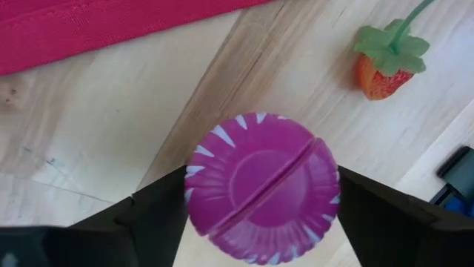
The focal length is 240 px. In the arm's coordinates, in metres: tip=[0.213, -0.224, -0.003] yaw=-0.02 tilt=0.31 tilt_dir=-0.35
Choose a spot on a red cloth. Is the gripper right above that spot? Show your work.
Red cloth: at (111, 27)
Where the gripper would land: (260, 177)
Gap right in the picture: about -0.050 m
Gap up in the picture: about 0.064 m
Picture right, in the arm's axes = (cos(yaw), sin(yaw)) = (cos(-0.02), sin(-0.02)) = (1.000, -0.020)
Picture up, in the arm's axes = (-sin(yaw), cos(yaw)) = (0.020, 1.000)
Move = gap right * picture right + gap up * picture up = -0.050 * (1.000, -0.020) + 0.064 * (0.020, 1.000) = (-0.049, 0.065) m
New position = tip + move = (0.213, -0.224) + (-0.049, 0.065) = (0.164, -0.159) m
Length of the move = sqrt((-0.049)^2 + 0.065^2) = 0.081 m
Lined up (within 0.02 m)? 0.081 >= 0.02, so no
